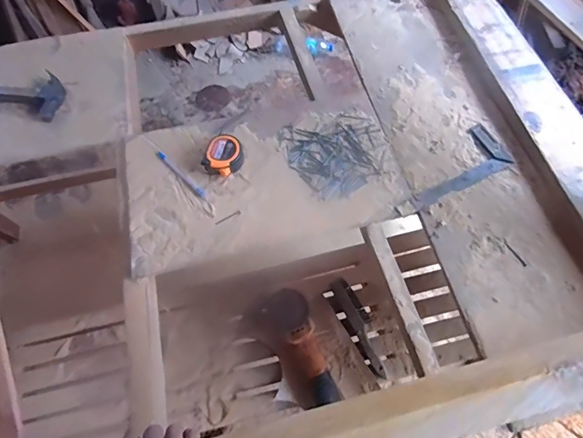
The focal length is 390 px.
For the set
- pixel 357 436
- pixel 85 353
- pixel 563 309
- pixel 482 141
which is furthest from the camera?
pixel 85 353

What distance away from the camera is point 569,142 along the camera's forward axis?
2.364 feet

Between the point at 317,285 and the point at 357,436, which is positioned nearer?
the point at 357,436

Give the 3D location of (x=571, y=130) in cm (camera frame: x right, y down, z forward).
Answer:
(53.1, -16.8, 72.8)

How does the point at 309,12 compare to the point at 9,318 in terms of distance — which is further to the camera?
the point at 9,318

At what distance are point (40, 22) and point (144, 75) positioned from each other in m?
0.51

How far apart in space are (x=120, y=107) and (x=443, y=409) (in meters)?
0.79

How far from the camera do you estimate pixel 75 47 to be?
915mm

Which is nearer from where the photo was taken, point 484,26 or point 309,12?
point 484,26

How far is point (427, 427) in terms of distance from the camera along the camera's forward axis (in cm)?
47.3

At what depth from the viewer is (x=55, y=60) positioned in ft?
2.94

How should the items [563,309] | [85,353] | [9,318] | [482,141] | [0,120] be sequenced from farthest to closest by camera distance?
[9,318], [85,353], [0,120], [482,141], [563,309]

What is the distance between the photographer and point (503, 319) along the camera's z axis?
2.049 ft

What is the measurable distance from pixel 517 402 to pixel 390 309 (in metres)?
0.51

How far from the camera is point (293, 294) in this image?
3.307ft

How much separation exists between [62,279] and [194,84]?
1071 mm

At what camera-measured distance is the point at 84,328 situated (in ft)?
3.23

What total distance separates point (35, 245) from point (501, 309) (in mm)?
1736

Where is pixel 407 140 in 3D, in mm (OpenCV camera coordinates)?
(239, -162, 793)

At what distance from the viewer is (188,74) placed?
6.341ft

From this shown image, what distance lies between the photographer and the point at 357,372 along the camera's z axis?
91.1 cm

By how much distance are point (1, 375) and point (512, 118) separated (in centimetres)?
94.2

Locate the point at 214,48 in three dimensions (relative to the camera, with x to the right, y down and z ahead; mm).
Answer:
(-398, -877, 1981)
